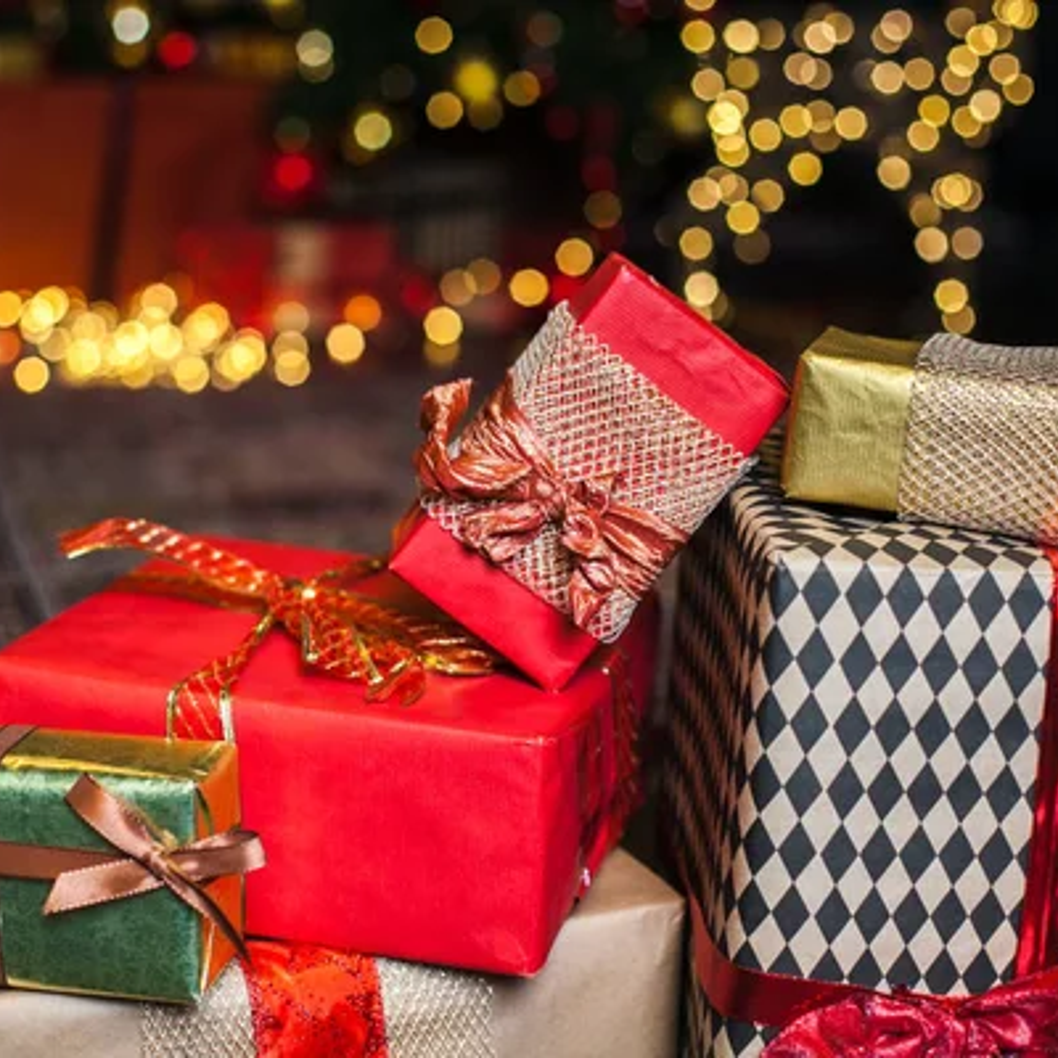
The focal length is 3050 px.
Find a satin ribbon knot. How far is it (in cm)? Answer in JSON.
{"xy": [289, 609], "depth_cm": 142.8}
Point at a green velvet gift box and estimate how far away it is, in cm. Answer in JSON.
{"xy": [35, 858], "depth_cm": 131.6}
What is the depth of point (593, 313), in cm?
135.5
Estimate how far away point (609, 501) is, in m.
1.35
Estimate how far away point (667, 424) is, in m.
1.35
